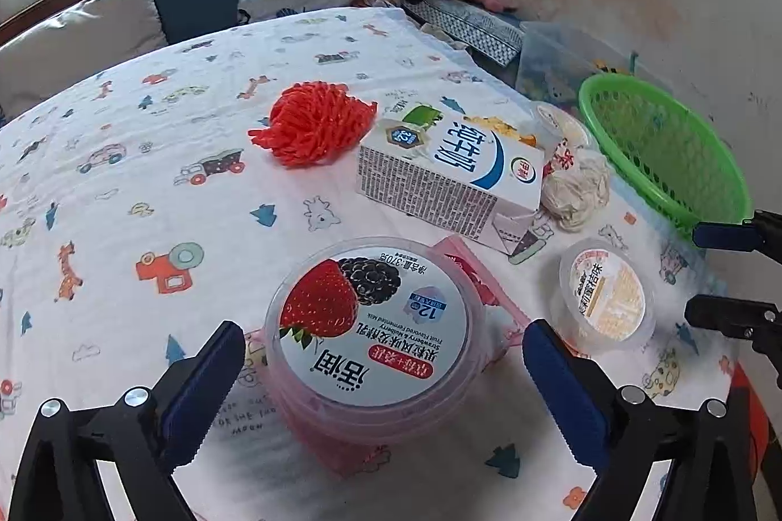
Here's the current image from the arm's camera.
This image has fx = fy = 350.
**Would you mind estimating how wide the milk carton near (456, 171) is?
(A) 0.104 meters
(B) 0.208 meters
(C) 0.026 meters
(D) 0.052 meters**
A

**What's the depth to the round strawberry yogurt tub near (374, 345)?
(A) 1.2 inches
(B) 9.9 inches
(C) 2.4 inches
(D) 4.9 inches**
D

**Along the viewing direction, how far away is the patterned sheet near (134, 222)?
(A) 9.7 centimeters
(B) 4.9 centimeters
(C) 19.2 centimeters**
C

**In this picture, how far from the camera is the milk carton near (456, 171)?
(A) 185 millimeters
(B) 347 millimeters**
A

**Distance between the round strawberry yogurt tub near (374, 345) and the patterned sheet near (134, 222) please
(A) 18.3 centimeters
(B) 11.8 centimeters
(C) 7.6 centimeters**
A

